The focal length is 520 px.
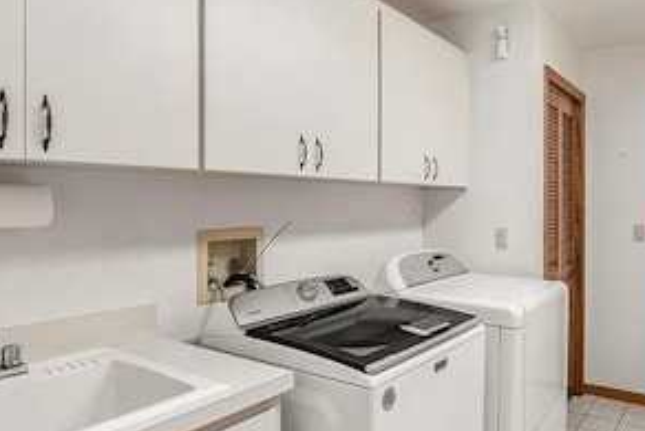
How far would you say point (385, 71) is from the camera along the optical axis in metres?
2.10

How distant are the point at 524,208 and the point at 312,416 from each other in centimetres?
160

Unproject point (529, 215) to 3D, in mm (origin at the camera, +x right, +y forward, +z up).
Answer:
(1068, 2493, 2)

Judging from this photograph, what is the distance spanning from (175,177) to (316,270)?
73 centimetres

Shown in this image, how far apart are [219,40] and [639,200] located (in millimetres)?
2872

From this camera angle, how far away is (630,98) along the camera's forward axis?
3.13 metres

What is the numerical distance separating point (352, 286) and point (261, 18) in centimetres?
105

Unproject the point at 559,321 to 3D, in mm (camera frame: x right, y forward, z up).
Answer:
(1144, 2306, -504)

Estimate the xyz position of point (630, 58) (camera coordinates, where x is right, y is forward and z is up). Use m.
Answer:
(2.06, 3.12, 1.04)

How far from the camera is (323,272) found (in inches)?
90.5

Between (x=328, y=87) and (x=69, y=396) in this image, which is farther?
(x=328, y=87)

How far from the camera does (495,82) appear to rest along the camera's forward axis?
8.49 feet

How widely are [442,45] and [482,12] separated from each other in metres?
0.41

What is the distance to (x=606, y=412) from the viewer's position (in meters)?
3.07

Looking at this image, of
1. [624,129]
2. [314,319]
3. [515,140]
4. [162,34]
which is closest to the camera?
[162,34]

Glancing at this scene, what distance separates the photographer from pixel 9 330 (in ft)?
4.93

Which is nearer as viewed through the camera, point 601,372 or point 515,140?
point 515,140

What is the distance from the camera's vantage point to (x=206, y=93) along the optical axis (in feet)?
4.92

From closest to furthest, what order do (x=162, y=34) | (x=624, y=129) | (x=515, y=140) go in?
(x=162, y=34) → (x=515, y=140) → (x=624, y=129)

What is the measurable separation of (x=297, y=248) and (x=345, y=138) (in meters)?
0.53

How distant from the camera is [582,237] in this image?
10.5ft

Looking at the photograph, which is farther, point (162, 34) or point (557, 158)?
point (557, 158)

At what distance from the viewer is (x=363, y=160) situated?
6.58 feet
